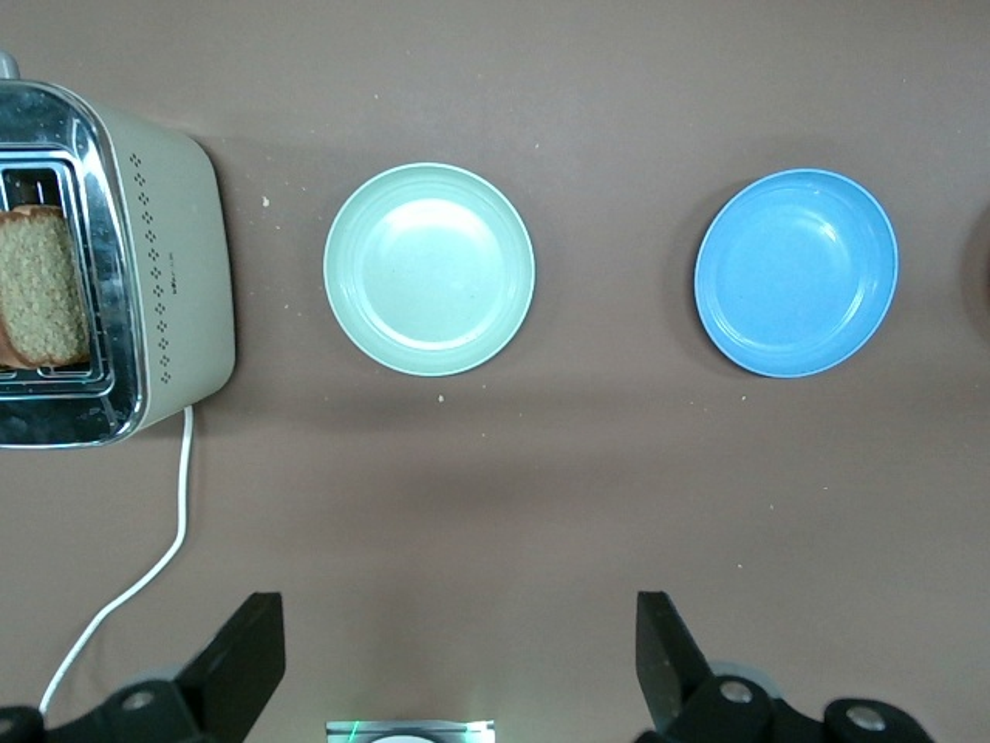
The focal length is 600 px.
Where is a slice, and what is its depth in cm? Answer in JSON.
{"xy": [42, 313], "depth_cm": 39.9}
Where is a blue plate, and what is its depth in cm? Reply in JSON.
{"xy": [795, 271], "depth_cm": 58.2}
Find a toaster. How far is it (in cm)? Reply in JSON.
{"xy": [132, 184], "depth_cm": 41.6}
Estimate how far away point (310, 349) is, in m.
0.601
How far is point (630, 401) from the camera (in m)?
0.618
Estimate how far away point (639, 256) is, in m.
0.586
